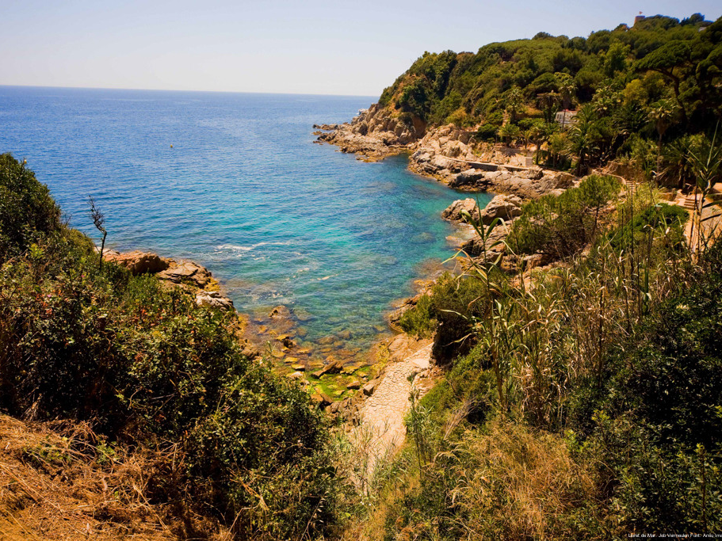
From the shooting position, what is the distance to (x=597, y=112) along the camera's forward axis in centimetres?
4720

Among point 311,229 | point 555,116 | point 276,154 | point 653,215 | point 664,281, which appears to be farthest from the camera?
point 276,154

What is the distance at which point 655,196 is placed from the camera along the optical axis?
603 inches

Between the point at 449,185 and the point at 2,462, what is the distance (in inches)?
2037

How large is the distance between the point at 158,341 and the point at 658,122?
1707 inches

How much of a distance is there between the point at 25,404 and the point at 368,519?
256 inches

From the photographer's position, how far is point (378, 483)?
872 cm

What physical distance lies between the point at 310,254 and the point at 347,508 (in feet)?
83.9

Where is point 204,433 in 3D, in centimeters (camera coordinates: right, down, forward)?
(-275, 286, 698)

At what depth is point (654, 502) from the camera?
222 inches

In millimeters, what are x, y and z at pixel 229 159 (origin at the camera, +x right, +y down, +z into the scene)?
(-23332, -19615, 70608)

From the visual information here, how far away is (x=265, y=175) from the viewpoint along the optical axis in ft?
195

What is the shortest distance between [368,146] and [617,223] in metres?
64.8

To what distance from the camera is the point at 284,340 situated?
20.3m

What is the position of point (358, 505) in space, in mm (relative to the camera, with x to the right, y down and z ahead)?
(-57, 4542, 7805)

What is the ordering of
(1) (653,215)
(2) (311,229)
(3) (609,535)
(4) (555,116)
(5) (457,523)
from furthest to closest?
(4) (555,116) > (2) (311,229) > (1) (653,215) > (5) (457,523) > (3) (609,535)

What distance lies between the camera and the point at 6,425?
6.39m

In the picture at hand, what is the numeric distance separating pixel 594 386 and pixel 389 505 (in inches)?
186

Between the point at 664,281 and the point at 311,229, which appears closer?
the point at 664,281

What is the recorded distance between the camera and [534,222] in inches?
998

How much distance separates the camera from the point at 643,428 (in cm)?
686

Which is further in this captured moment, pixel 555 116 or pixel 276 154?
pixel 276 154
